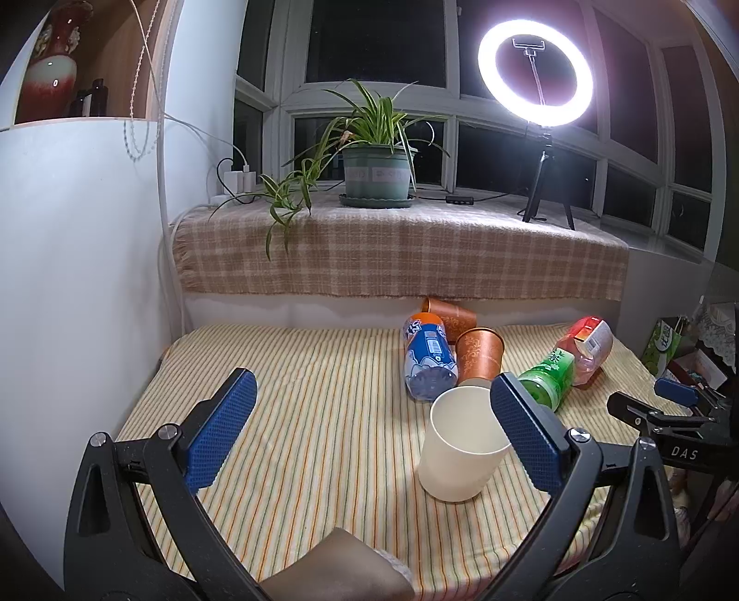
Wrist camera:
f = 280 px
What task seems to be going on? picking up cups and bottles
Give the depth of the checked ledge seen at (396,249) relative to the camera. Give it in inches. 17.1 inches
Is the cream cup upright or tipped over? upright
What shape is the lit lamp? The lamp is a round ring.
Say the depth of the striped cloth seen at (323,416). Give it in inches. 12.1 inches
